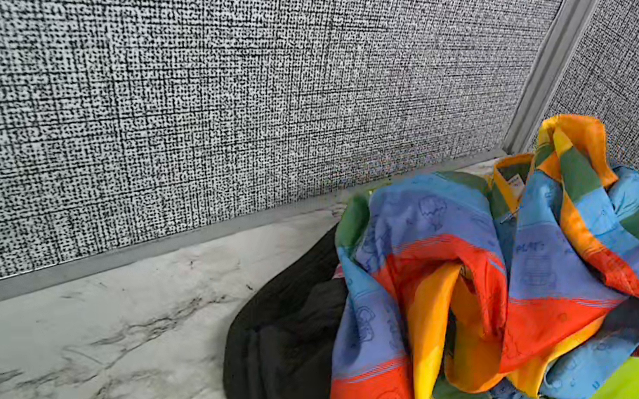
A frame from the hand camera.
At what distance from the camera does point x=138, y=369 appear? 40.5 centimeters
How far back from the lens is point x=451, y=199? 34.9 centimeters
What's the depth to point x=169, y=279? 47.5 centimeters
